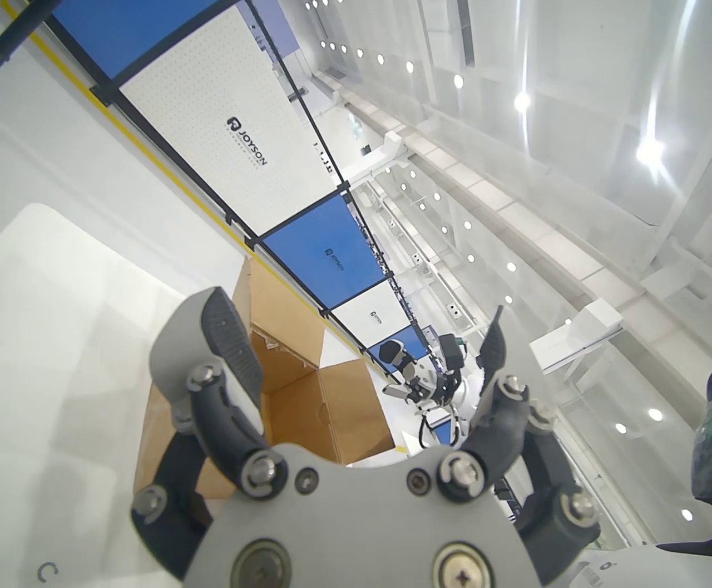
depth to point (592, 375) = 5.55 m
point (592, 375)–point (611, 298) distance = 2.04 m
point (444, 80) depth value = 5.90 m
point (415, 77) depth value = 6.54 m
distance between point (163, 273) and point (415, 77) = 7.80 m
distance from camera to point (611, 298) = 4.54 m
